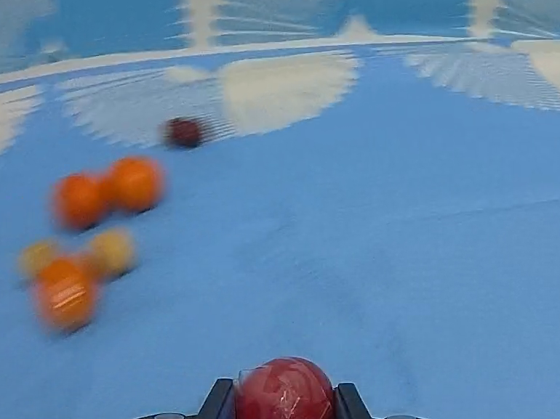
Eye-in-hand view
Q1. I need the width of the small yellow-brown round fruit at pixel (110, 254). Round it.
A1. Edge to edge, the small yellow-brown round fruit at pixel (110, 254) spans 3 centimetres.

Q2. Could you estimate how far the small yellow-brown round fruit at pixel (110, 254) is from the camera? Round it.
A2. From where the picture was taken, the small yellow-brown round fruit at pixel (110, 254) is about 29 centimetres away.

